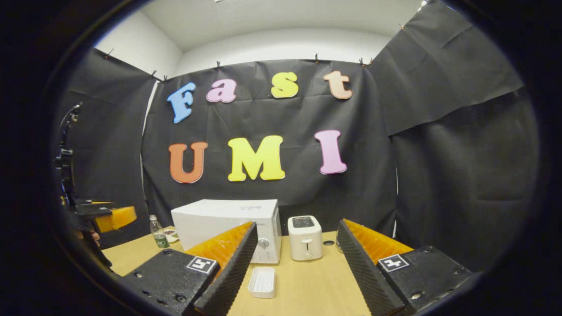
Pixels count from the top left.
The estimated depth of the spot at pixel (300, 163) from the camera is 0.990 m.
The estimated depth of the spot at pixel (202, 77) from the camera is 1.089 m.
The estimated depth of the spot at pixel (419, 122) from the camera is 0.631 m.
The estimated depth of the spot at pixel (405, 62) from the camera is 0.618 m.
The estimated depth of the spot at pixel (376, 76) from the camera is 0.950 m.
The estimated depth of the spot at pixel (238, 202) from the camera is 0.768 m.
